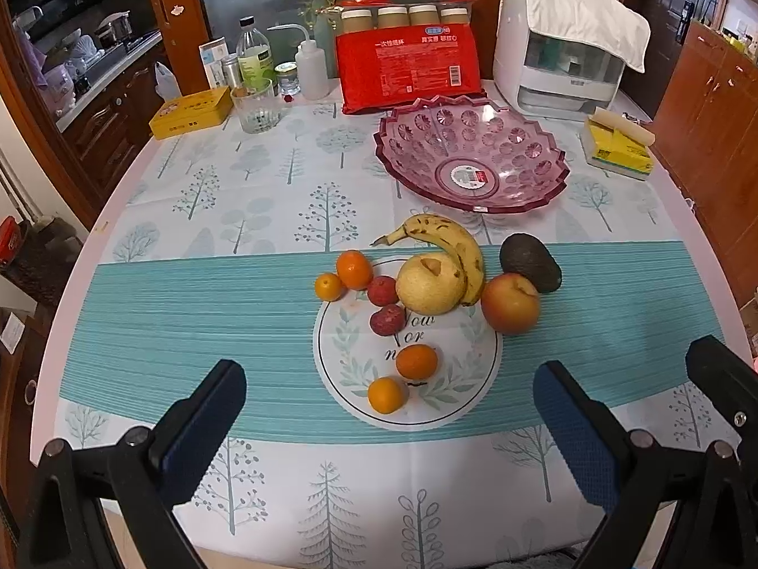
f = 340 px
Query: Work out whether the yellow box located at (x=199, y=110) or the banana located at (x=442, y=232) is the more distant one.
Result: The yellow box.
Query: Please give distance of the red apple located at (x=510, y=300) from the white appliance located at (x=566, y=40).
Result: 47.8 centimeters.
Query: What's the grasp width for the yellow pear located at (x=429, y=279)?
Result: 7.1 centimeters.
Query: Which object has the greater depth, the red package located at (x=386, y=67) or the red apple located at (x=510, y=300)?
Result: The red package.
